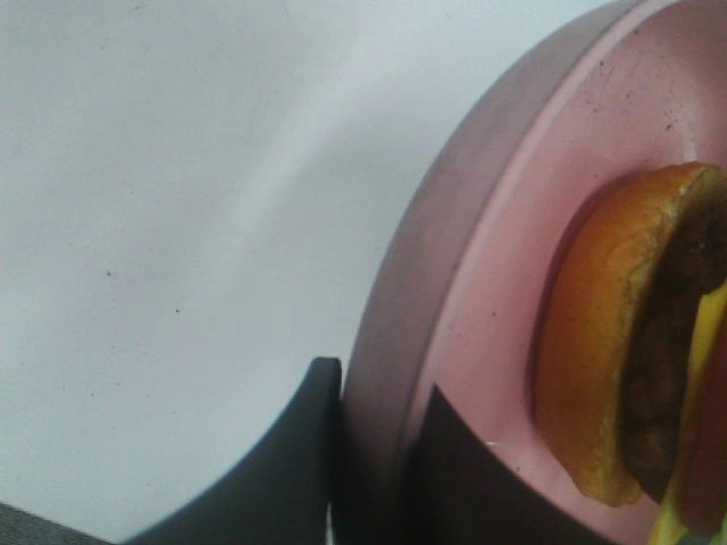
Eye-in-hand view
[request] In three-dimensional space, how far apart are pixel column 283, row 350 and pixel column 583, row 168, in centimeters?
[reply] About 18.8 cm.
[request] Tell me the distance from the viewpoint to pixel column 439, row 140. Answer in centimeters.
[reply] About 33.8 cm.
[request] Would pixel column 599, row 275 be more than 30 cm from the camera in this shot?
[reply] No.
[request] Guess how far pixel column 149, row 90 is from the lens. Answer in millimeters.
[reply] About 237 mm.
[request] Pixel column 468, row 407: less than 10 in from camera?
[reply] Yes.
